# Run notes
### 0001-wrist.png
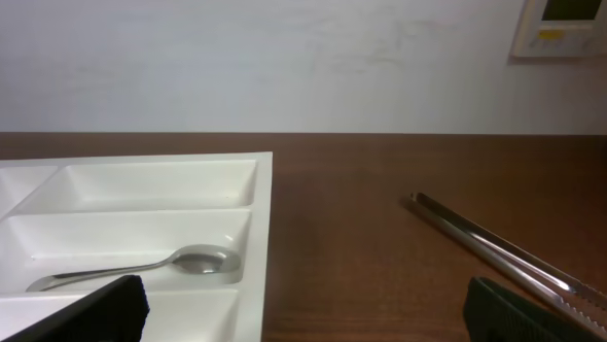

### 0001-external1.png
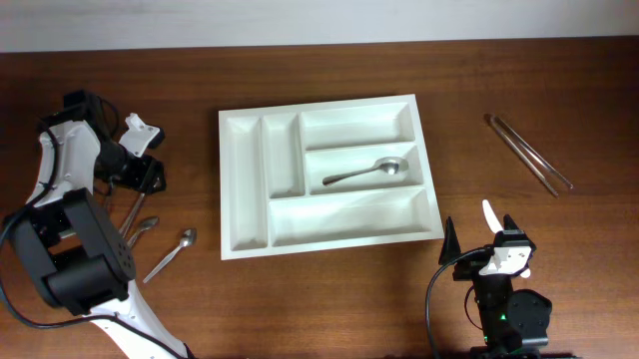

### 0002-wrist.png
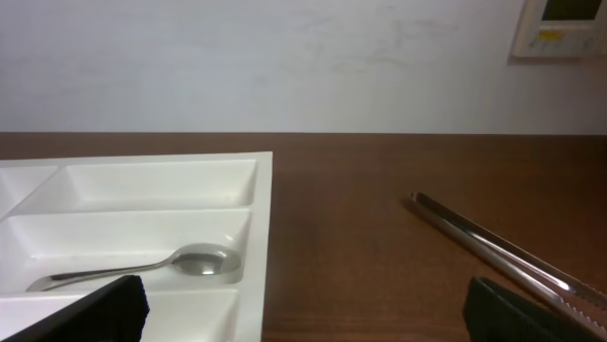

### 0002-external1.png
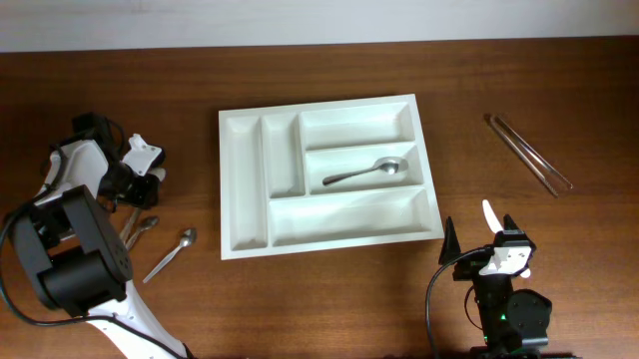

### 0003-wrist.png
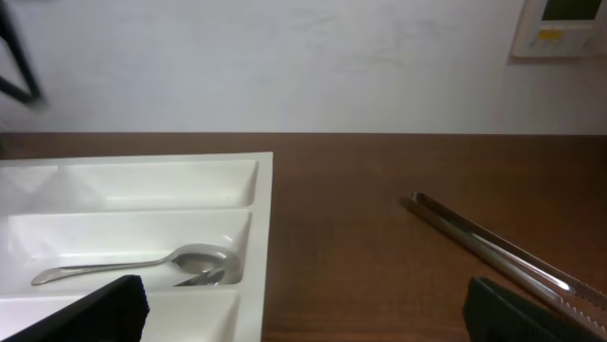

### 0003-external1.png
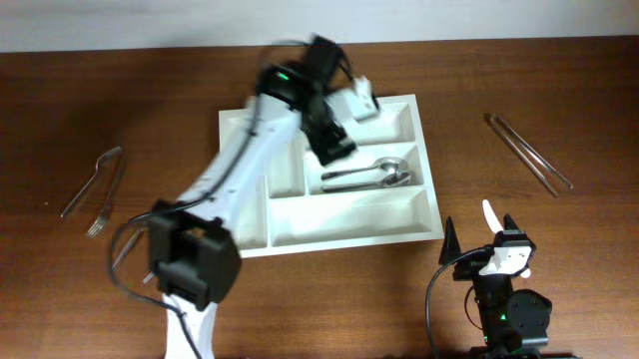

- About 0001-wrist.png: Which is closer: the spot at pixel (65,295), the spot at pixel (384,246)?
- The spot at pixel (65,295) is the nearer one.
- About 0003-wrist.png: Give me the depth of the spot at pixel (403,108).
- Depth: 0.608 metres.
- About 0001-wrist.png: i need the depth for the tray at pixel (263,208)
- Somewhere near 0.335 metres.
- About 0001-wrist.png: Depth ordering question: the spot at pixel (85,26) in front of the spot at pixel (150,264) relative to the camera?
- No
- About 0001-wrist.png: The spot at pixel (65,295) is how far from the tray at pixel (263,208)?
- Around 0.172 metres, point to point.
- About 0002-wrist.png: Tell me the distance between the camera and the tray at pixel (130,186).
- I'd say 0.426 metres.
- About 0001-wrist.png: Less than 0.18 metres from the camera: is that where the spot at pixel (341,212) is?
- No
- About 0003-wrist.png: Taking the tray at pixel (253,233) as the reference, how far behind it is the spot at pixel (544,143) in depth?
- About 0.292 metres.
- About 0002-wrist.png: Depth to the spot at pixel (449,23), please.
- I'd estimate 0.534 metres.
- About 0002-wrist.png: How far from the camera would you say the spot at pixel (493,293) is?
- 0.082 metres from the camera.
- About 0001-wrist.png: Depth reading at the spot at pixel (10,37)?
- Around 0.554 metres.
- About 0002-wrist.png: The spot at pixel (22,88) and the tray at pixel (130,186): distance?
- Roughly 0.377 metres in a straight line.
